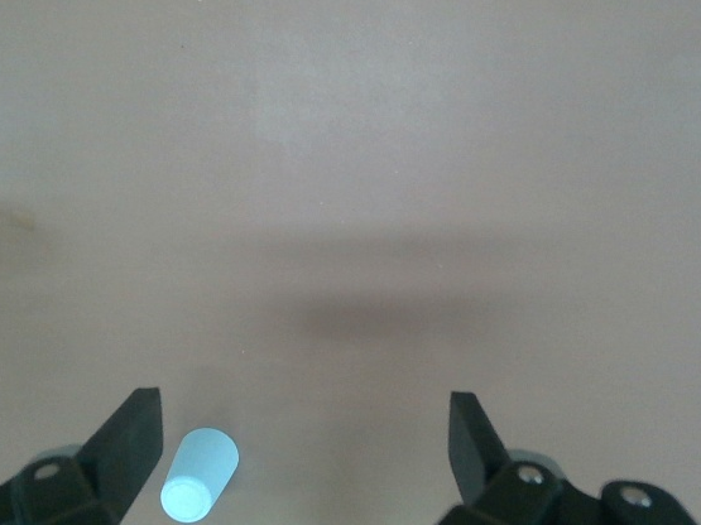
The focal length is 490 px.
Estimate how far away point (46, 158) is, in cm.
56.0
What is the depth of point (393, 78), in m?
0.533
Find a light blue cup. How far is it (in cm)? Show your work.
Pixel: (206, 461)
Endpoints: (173, 463), (223, 487)
Size in pixels = √((223 - 173)² + (487 - 463)²) = 55 px
True size ≈ 6.3 cm
Distance = focal length × true size / size in pixels = 490 × 6.3 / 55 = 56.1 cm
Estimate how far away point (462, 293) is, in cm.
56.7
